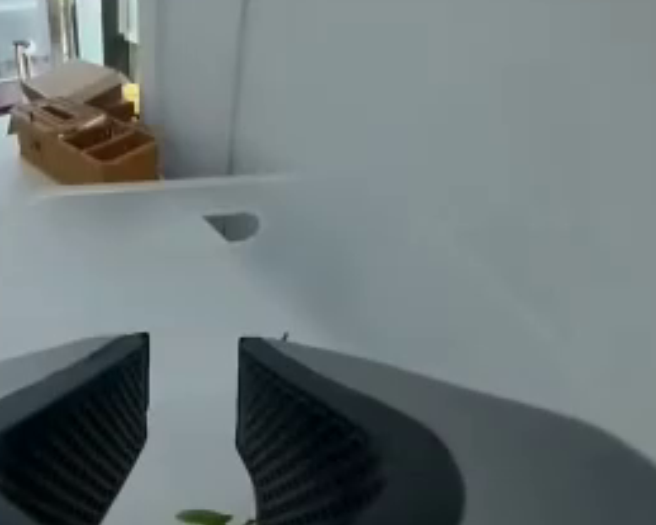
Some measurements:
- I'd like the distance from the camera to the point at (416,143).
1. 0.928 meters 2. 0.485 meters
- 2.
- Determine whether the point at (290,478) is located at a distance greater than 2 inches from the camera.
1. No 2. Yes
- 2.
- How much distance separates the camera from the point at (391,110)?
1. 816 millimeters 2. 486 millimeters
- 2.
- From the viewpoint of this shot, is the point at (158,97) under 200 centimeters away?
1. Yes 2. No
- 1.
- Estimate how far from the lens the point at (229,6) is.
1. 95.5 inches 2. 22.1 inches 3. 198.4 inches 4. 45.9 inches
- 2.
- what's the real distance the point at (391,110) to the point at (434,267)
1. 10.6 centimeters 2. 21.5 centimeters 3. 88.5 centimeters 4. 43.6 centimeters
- 2.
